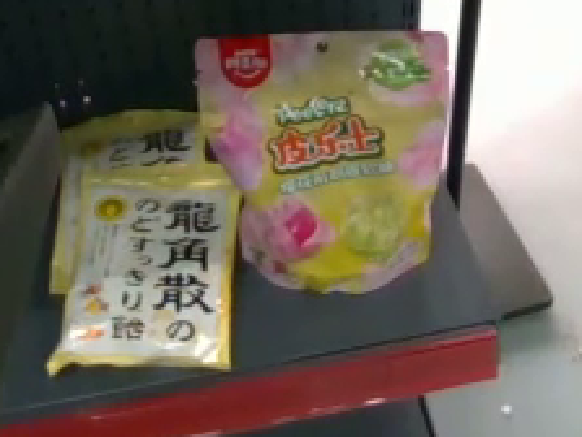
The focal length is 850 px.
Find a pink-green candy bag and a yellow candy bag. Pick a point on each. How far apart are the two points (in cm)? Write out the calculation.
Pink-green candy bag: at (326, 165), depth ≈ 60.5 cm
Yellow candy bag: at (149, 258), depth ≈ 66.4 cm
Difference in the image plane ≈ 15.6 cm
Depth difference = 66.4 − 60.5 = 5.9 cm
Total distance = √(difference in the image plane² + depth difference²) = √(15.6² + 5.9²) = 16.7 cm
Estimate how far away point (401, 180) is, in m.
0.615
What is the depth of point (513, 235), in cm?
132.2
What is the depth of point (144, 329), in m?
0.622
